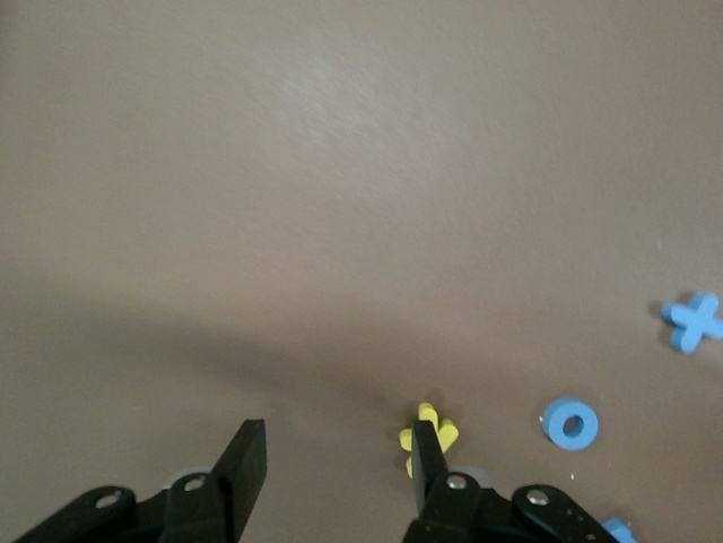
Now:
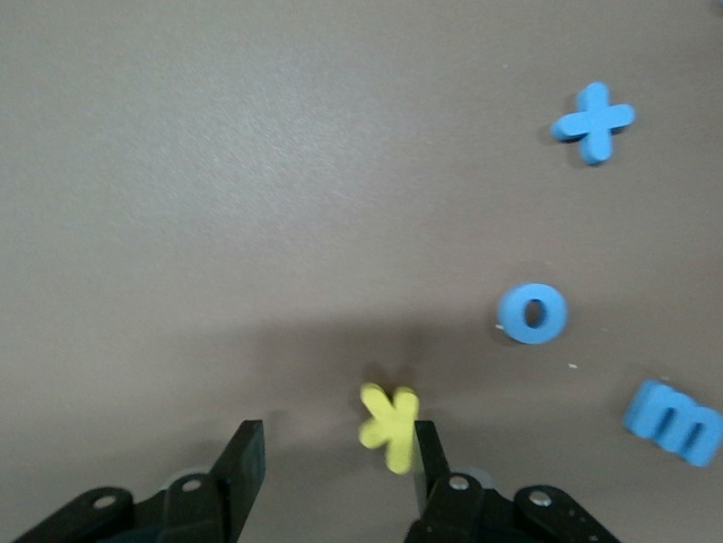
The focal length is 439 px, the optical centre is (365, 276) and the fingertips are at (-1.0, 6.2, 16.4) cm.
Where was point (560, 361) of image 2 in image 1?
[567, 469]
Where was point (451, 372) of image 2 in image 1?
[488, 429]
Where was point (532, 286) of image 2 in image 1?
[582, 406]
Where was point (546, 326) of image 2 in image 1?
[573, 438]
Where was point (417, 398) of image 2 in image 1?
[457, 433]
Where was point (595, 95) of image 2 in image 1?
[708, 305]
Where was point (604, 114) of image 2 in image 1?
[706, 322]
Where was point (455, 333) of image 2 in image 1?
[508, 404]
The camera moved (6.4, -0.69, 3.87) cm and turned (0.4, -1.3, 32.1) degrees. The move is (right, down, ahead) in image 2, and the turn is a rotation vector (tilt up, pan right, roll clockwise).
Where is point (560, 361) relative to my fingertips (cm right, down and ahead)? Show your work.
Match in image 1: (567, 469)
Lens distortion: small
Corrected for the turn = (567, 469) rotated by (-0.4, 1.3, -32.1) degrees = (653, 333)
Shift in x = 653 - 560 = 93 px
Pixels from centre = 653 - 365 = 288 px
Depth = (focal length * move right - pixels from centre * move ahead) / shift = (439 * 6.4 - 288 * 3.87) / 93 = (2809.6 - 1114.56) / 93 = 1695.04 / 93 = 18.2 cm
Right of the camera = (x - centre x) * depth / focal length = (560 - 365) * 18.2 / 439 = 8.1 cm
Down from the camera = (y - centre y) * depth / focal length = (361 - 276) * 18.2 / 439 = 3.5 cm
From the fingertips = (right, down, depth) - fingertips = (8.1, 3.5, 18.2) - (-1.0, 6.2, 16.4) = (9.1, -2.7, 1.8) cm
Would the fingertips close on that exact spot? no
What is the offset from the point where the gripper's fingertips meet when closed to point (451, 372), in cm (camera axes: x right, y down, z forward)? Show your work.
Match in image 1: (488, 429)
Lens distortion: small
Corrected for the turn = (488, 429) rotated by (-0.4, 1.3, -32.1) degrees = (563, 341)
Shift in x = 563 - 451 = 112 px
Pixels from centre = 563 - 365 = 198 px
Depth = (focal length * move right - pixels from centre * move ahead) / shift = (439 * 6.4 - 198 * 3.87) / 112 = (2809.6 - 766.26) / 112 = 2043.34 / 112 = 18.2 cm
Right of the camera = (x - centre x) * depth / focal length = (451 - 365) * 18.2 / 439 = 3.6 cm
Down from the camera = (y - centre y) * depth / focal length = (372 - 276) * 18.2 / 439 = 4.0 cm
From the fingertips = (right, down, depth) - fingertips = (3.6, 4.0, 18.2) - (-1.0, 6.2, 16.4) = (4.6, -2.2, 1.8) cm
Would the fingertips close on that exact spot? no
